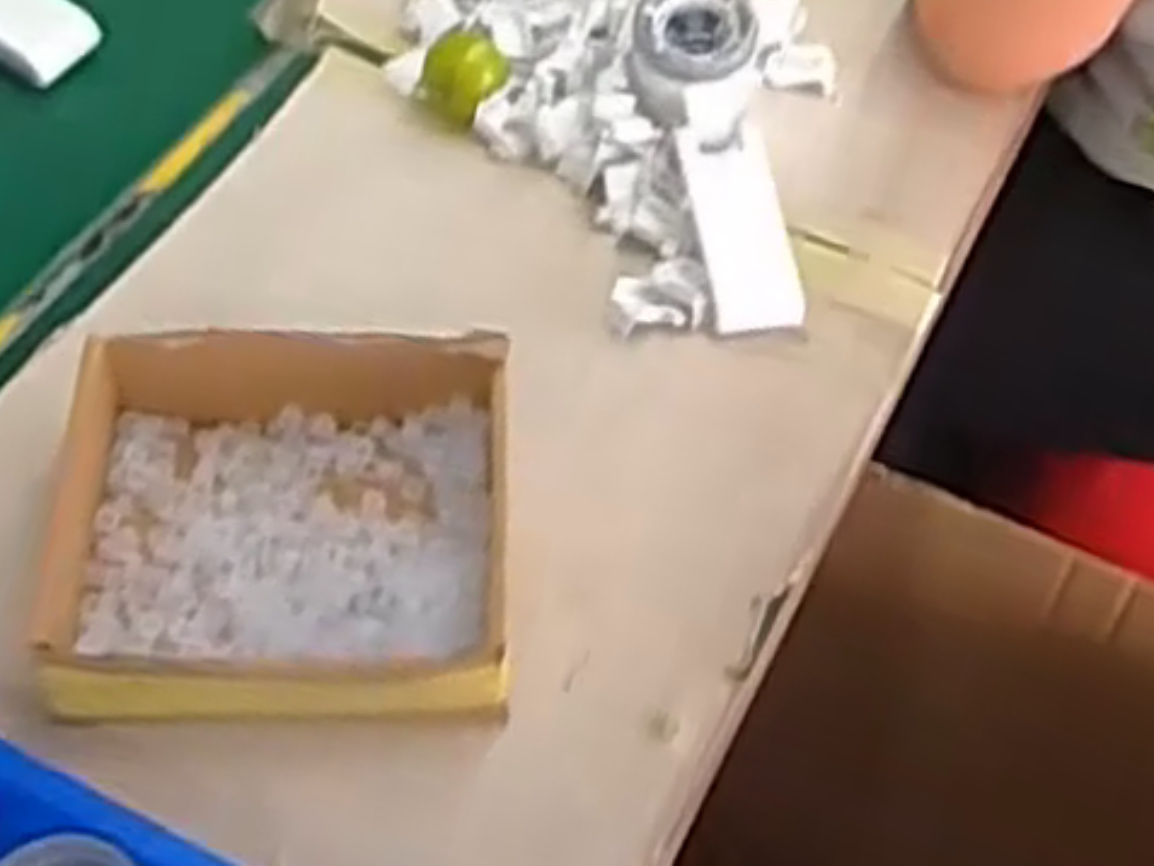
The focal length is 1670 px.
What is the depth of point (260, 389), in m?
0.56
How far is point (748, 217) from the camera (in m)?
0.71
